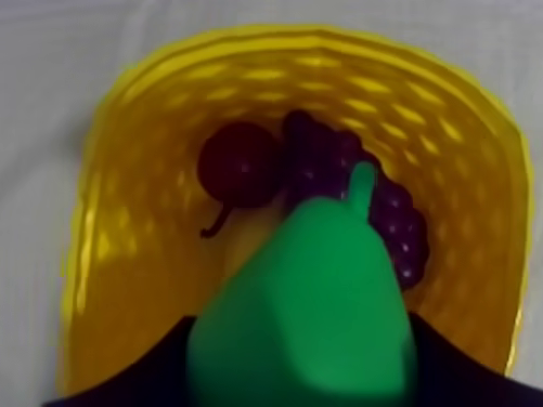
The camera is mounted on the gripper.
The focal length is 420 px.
**Question:** Locate a small red fruit with one point. Answer None if you can't see it.
**Answer:** column 237, row 162

**Question:** Does the spot at column 334, row 171 appear closer to the camera than the spot at column 214, row 40 in this picture? (yes/no)
**Answer:** No.

**Question:** The yellow basket located at column 142, row 130 — depth? Use cm. Answer None if you can't see it.
**Answer:** 20.9 centimeters.

**Question:** Depth check: is the spot at column 110, row 204 in front of the spot at column 542, row 188 from the camera's point of view? (yes/no)
**Answer:** Yes.

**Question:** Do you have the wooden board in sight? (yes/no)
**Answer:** No.

